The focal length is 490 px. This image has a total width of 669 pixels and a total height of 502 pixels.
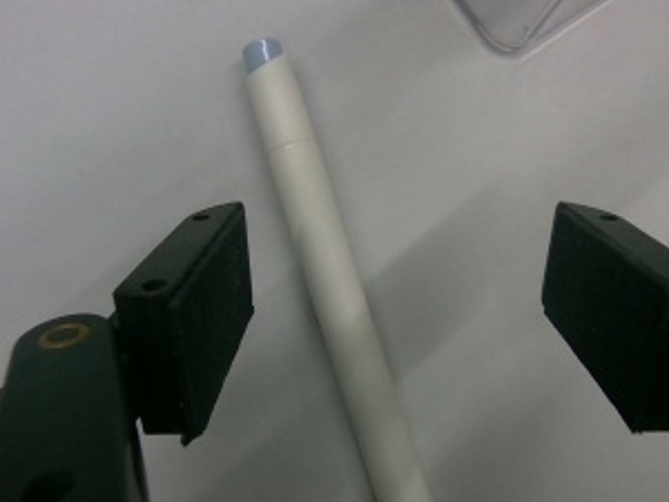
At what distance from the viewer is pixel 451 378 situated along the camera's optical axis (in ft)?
0.41

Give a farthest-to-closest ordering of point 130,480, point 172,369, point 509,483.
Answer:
point 509,483 → point 172,369 → point 130,480

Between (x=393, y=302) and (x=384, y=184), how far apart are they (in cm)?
3.2

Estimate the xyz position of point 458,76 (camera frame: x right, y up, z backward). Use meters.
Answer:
(0.035, 0.049, -0.136)

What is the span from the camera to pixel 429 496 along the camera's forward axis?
11.7 centimetres

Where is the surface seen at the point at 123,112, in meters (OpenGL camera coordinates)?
(-0.056, 0.037, -0.134)

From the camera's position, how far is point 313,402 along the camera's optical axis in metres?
0.12

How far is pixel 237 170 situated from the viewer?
0.13 m

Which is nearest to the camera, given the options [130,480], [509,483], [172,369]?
[130,480]

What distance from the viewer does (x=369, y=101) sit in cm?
13.5

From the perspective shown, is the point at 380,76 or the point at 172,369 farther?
the point at 380,76

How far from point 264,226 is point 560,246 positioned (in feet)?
0.24

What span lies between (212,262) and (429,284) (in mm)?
64

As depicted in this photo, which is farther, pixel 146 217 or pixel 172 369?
pixel 146 217

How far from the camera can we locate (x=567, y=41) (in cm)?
13.8

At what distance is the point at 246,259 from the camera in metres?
0.11

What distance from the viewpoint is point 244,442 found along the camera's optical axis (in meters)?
0.12

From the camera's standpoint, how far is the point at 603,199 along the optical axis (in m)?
0.13

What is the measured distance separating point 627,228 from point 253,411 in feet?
0.31

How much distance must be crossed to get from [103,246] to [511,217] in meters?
0.11

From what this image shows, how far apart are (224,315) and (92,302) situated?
5.5 cm

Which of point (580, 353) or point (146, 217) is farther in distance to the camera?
point (146, 217)

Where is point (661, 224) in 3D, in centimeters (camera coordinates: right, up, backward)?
(9.2, 0.8, -13.1)
